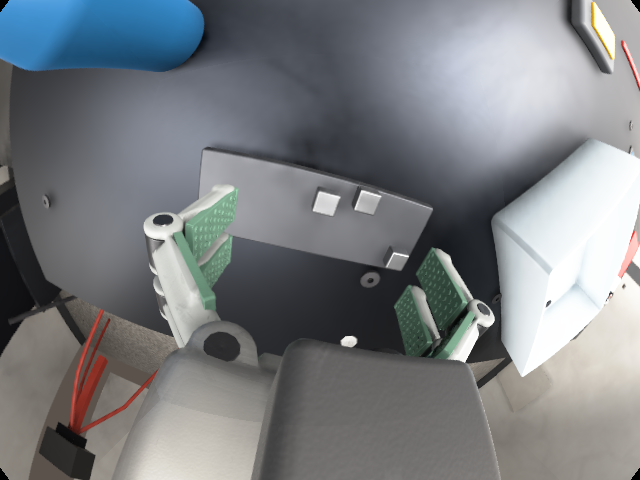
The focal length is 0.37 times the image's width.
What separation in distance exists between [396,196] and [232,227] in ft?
0.507

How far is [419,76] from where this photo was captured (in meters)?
0.157

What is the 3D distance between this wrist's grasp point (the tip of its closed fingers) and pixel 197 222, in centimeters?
7.5

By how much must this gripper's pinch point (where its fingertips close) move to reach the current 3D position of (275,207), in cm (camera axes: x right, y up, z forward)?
(-4.3, 3.7, 6.9)

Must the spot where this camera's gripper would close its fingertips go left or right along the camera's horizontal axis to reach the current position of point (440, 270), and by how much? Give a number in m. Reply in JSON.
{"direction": "right", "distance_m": 0.060}

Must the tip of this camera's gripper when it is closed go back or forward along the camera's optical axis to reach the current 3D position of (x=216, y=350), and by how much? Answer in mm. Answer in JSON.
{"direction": "back", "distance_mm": 92}

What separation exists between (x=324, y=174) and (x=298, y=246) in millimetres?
74

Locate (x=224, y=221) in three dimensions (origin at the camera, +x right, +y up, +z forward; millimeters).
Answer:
(-48, 9, 112)

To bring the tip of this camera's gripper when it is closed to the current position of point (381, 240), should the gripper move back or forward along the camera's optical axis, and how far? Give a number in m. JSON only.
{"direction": "forward", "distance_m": 0.092}

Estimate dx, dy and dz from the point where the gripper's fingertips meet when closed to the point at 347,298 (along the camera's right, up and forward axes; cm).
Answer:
(3.0, -6.3, 14.8)

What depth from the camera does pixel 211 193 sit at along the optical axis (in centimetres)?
10.4

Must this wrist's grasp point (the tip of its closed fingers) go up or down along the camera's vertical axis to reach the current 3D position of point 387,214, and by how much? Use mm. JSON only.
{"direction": "up", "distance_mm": 32}

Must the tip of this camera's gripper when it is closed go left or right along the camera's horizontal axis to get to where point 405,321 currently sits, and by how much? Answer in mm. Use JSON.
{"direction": "right", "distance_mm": 48}

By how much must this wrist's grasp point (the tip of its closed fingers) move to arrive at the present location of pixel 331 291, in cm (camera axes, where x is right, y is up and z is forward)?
(1.0, -5.3, 14.1)

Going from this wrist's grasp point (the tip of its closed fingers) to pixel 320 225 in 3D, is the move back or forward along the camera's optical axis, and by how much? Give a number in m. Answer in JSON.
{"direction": "forward", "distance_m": 0.080}

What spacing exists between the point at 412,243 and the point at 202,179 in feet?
0.694

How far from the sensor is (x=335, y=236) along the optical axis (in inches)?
8.77

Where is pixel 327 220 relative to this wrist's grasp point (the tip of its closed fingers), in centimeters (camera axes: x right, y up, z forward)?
(0.3, 2.6, 7.8)

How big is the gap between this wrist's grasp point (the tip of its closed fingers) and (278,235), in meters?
0.095

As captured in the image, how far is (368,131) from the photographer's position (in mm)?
184
